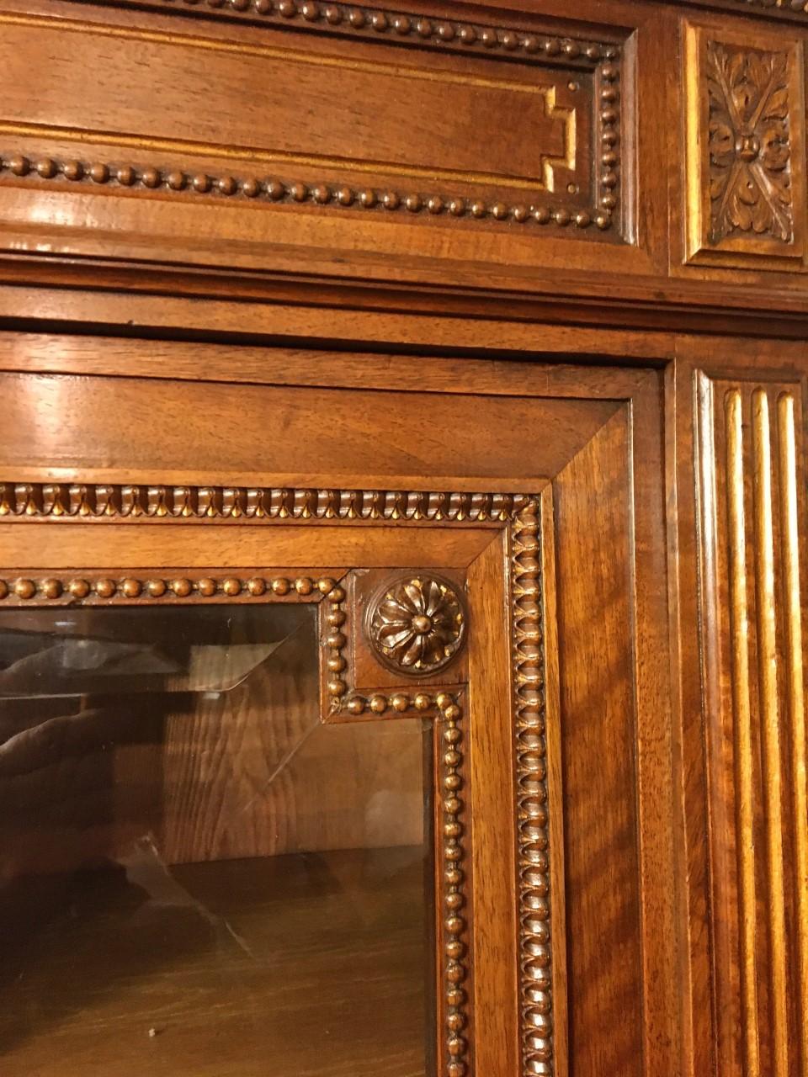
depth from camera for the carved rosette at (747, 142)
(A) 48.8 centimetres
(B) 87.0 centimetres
A
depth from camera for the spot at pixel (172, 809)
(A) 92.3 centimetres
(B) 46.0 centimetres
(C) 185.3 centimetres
B
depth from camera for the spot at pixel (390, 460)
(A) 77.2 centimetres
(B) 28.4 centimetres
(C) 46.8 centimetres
C
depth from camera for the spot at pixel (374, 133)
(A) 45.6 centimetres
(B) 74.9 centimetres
A
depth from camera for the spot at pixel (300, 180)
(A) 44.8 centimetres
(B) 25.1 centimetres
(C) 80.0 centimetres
A
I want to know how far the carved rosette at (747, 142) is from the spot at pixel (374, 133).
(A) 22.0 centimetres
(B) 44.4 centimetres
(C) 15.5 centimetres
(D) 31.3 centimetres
C
